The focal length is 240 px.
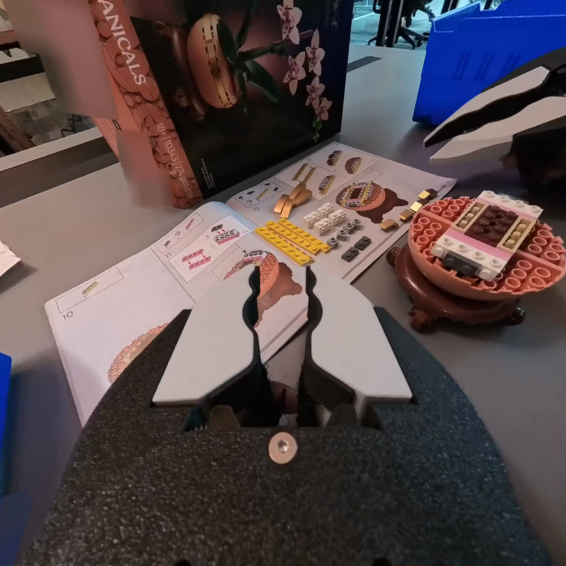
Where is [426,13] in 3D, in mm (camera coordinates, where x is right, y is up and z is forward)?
(1905, 3578, 3155)

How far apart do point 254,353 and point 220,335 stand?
0.048 feet

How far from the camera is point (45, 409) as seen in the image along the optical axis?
15.7cm

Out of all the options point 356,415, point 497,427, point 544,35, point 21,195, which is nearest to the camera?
point 356,415

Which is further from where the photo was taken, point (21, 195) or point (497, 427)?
point (21, 195)

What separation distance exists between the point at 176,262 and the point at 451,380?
224 millimetres

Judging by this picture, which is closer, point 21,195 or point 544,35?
point 544,35

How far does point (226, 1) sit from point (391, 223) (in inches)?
9.09

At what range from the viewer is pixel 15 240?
0.271 metres

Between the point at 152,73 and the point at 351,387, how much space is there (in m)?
0.267

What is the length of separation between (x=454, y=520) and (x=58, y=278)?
1.026 ft

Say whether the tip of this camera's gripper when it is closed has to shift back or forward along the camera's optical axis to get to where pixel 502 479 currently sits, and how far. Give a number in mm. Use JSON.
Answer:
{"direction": "back", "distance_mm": 96}

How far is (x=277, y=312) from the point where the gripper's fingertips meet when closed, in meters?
0.051

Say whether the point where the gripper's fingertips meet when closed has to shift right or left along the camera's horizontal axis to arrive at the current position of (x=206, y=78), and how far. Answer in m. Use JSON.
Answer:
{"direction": "left", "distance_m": 0.070}

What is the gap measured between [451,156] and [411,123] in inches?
8.15

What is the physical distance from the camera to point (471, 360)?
153 millimetres

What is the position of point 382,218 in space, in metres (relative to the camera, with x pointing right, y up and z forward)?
(0.101, 0.065, 0.241)

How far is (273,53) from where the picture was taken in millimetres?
237

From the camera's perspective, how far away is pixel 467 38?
259 millimetres

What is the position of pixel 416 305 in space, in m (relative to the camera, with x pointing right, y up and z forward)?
(0.093, -0.015, 0.165)

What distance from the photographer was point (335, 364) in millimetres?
72

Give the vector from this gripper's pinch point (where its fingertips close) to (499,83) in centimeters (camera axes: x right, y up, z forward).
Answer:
(18.9, 16.6, 6.4)

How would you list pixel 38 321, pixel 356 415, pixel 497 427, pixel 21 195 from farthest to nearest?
pixel 21 195, pixel 38 321, pixel 497 427, pixel 356 415

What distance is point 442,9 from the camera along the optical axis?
280.7cm

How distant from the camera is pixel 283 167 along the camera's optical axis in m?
0.318

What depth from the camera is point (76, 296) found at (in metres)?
0.213
